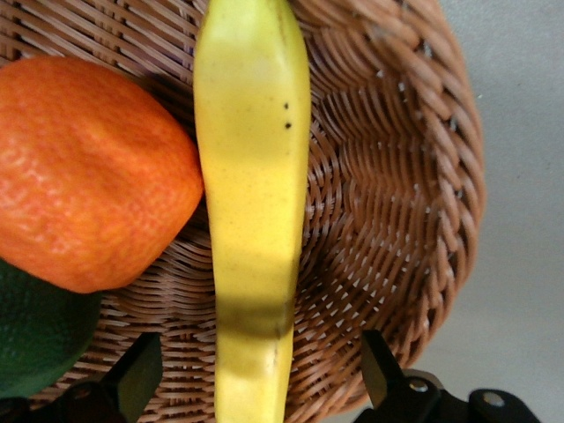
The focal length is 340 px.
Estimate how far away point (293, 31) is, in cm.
8.8
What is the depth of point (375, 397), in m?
0.123
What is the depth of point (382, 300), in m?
0.150
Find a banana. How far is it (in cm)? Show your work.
Location: (251, 203)
Opposite edges: (208, 211), (304, 211)
Apparent size = 304 − 208 = 96 px
Real size ≈ 3.4 cm
Depth = focal length × real size ÷ apparent size = 340 × 3.4 ÷ 96 = 12.0 cm
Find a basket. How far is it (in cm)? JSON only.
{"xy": [388, 221], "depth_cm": 14.2}
